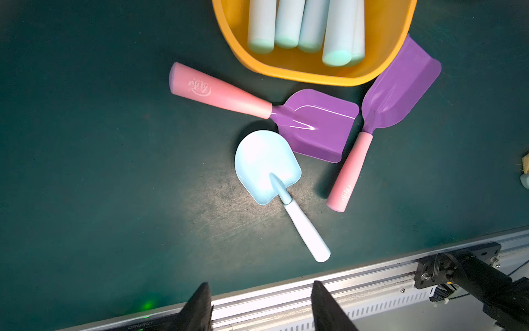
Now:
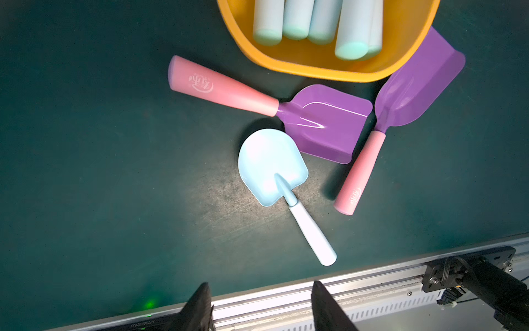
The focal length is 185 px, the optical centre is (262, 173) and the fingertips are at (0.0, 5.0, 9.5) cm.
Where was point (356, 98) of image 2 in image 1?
[344, 101]
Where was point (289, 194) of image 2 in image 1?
[284, 193]
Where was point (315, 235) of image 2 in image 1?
[310, 233]
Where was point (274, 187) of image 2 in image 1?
[269, 186]
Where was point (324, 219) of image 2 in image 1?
[318, 217]
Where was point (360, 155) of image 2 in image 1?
[349, 155]
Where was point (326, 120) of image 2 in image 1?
[317, 122]
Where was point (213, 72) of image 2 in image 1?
[211, 78]
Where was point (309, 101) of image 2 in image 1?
[301, 105]
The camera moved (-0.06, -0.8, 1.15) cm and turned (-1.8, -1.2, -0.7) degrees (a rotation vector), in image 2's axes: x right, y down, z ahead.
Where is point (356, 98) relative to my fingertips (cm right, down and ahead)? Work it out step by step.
In image 1: (344, 101)
Lens distortion: small
With the camera's turn undone = (344, 101) rotated by (1.8, 1.2, 0.7) degrees = (351, 95)
Shift in x = 351 - 356 = -5 px, too small to triangulate
Estimated depth: about 20.0 cm
Right of the camera: about 10.3 cm
Down from the camera: about -7.7 cm
Offset = (right, down, depth) - fingertips = (10.3, -7.7, 20.0) - (0.0, 5.0, 9.5) = (10.3, -12.7, 10.5) cm
Between the fingers? no
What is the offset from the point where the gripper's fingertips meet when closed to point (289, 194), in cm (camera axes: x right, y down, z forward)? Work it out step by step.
In image 1: (284, 193)
Lens distortion: small
With the camera's turn undone = (284, 193) rotated by (1.8, 1.2, 0.7) degrees = (288, 187)
Shift in y = 187 - 194 = -7 px, too small to triangulate
Estimated depth: about 24.0 cm
Right of the camera: about 3.6 cm
Down from the camera: about 2.5 cm
Offset = (right, down, depth) - fingertips = (3.6, 2.5, 24.0) - (0.0, 5.0, 9.5) = (3.6, -2.5, 14.5) cm
Between the fingers? no
